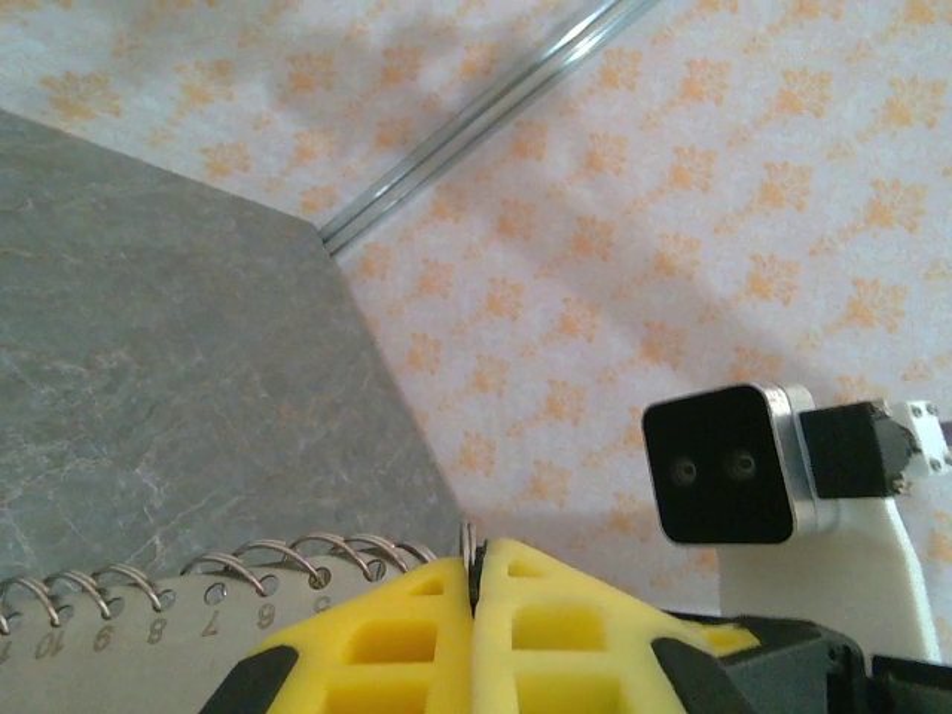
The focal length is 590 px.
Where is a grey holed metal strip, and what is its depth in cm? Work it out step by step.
Pixel: (576, 40)
Endpoints: (473, 100), (495, 128)
Size in pixels = √((495 - 473)² + (128 - 100)²) = 36 px
True size ≈ 4.1 cm
Distance from the camera = focal length · true size / size in pixels = 590 · 4.1 / 36 = 67.2 cm
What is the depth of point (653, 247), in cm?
62.9
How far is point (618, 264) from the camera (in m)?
0.64
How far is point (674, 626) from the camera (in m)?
0.07
